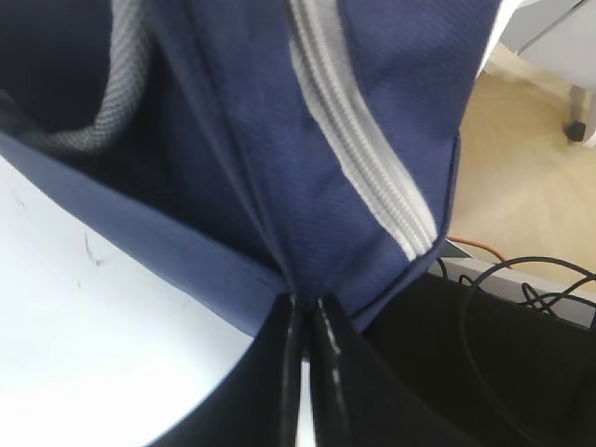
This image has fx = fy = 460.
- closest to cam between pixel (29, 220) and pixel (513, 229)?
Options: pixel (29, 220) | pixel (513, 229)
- pixel (29, 220)
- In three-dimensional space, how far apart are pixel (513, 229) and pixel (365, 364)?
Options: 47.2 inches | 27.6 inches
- 47.2 inches
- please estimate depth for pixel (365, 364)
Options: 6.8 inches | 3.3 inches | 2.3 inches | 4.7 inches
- 3.3 inches
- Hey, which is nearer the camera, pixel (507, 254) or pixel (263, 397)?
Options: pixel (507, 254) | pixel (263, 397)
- pixel (263, 397)
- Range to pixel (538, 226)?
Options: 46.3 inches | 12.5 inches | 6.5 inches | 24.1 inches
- 46.3 inches
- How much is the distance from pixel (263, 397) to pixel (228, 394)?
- 0.2 inches
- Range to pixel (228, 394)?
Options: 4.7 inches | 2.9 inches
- 2.9 inches
